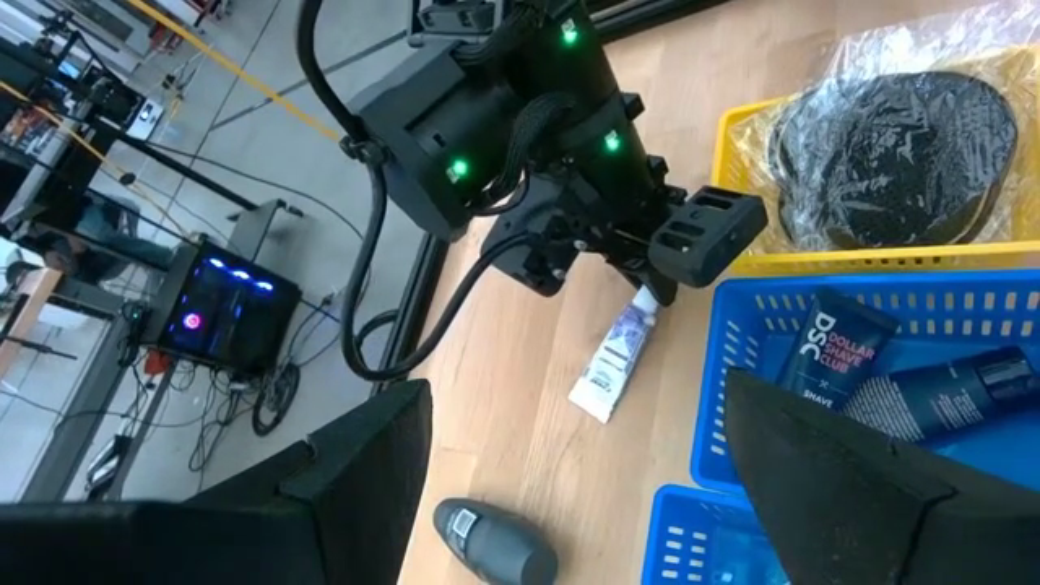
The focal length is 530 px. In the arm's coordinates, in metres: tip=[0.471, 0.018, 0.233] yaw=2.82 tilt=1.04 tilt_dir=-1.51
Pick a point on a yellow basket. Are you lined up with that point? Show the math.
Yellow basket: pixel (1016, 252)
Spot straight below the gripper: (784, 537)
Gap right in the picture ≈ 0.128 m
Gap up in the picture ≈ 0.092 m
Picture right, in the arm's axes = (cos(yaw), sin(yaw)) = (cos(2.82), sin(2.82)) = (-0.949, 0.316)
Picture up, in the arm's axes = (-sin(yaw), cos(yaw)) = (-0.316, -0.949)
Move = gap right × picture right + gap up × picture up = 0.128 × (-0.949, 0.316) + 0.092 × (-0.316, -0.949) = (-0.151, -0.047) m
Target = tip + move = (0.471, 0.018) + (-0.151, -0.047) = (0.320, -0.029) m
Distance to move = √((-0.151)² + (-0.047)²) = 0.158 m
Lined up (within 0.02 m)? 0.158 ≥ 0.02, so no
